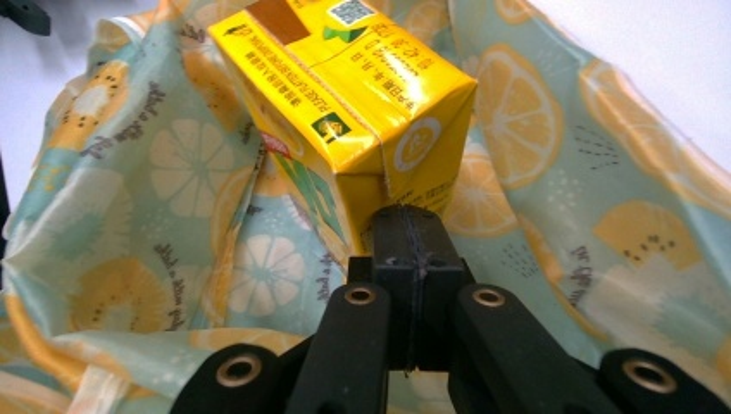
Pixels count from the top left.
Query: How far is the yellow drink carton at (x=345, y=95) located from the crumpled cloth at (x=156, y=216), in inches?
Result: 3.9 in
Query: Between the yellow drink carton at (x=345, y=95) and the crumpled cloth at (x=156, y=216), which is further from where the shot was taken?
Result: the crumpled cloth
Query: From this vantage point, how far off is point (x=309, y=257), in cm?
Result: 18.1 cm
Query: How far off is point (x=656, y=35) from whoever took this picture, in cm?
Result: 23.6 cm
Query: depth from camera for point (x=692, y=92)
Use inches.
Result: 8.3 in
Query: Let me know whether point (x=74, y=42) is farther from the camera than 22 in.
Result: nope
